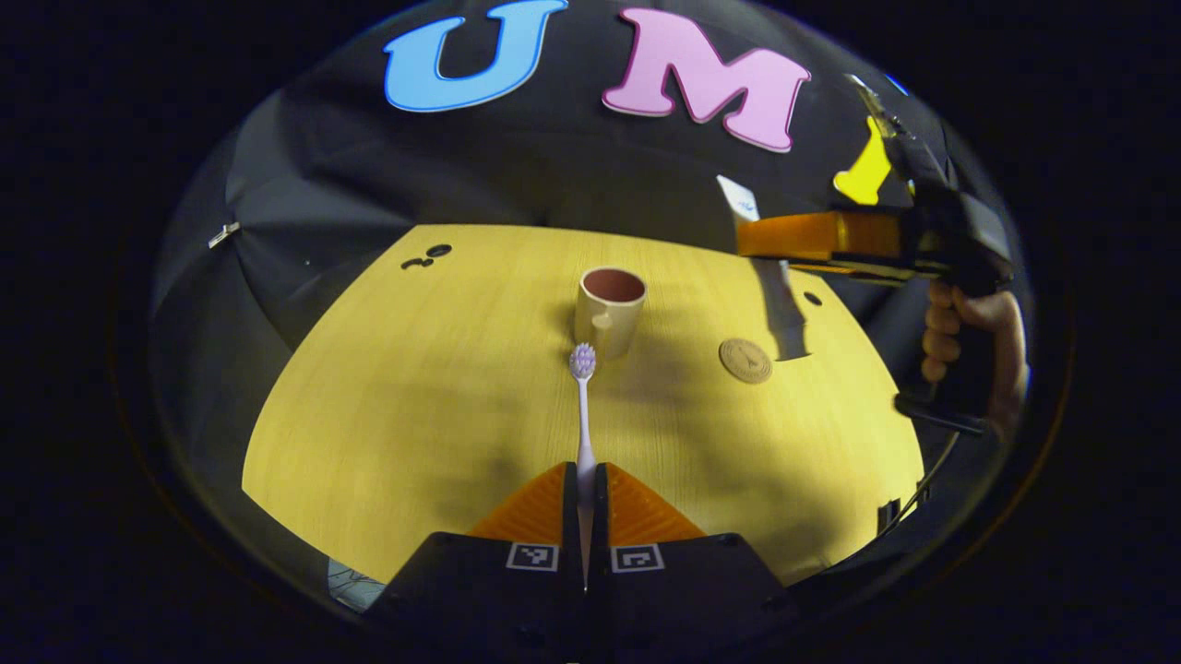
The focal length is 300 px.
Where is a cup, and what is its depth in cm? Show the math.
Location: (613, 291)
Endpoints: (577, 302), (637, 321)
Size in pixels = √((637 - 577)² + (321 - 302)²) = 63 px
Physical size ≈ 7.0 cm
Depth = focal length · physical size / size in pixels = 300 · 7.0 / 63 = 33.3 cm
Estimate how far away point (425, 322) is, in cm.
38.4
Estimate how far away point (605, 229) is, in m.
0.602
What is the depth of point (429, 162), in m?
0.422
